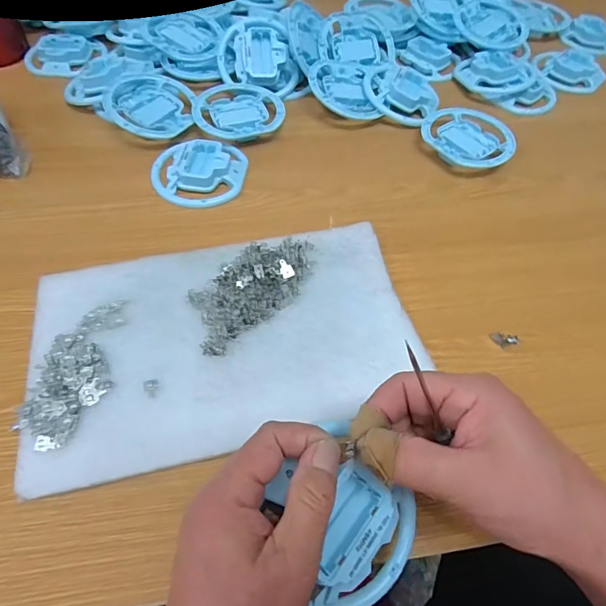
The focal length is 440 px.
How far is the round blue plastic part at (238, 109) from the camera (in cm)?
51.5
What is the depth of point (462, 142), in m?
0.490
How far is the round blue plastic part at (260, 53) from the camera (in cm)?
53.7
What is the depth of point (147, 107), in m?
0.490
